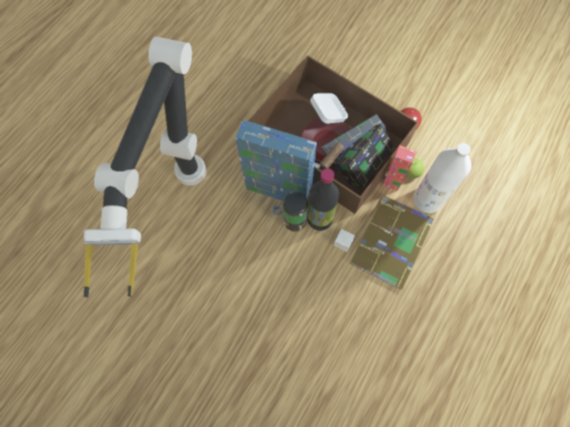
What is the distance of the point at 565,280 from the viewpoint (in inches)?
51.99

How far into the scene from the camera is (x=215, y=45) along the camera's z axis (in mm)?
1622

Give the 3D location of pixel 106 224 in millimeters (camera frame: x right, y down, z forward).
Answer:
(-408, 25, 1081)

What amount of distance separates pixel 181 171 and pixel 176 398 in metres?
0.631

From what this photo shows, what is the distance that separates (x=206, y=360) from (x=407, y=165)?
0.748 meters

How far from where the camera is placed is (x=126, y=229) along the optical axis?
1.080 meters

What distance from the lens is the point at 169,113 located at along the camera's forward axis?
1.186 meters

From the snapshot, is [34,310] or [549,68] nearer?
[34,310]

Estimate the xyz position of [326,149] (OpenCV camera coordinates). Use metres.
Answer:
(0.123, -0.189, 1.407)

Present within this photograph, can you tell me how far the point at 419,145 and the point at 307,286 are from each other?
57.0 centimetres

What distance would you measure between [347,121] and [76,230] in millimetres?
890

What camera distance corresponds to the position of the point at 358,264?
4.358ft

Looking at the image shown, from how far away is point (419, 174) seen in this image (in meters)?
1.397

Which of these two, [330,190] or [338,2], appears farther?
[338,2]

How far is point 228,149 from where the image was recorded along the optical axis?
1.479 m

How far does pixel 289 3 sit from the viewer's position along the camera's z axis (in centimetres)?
168.6
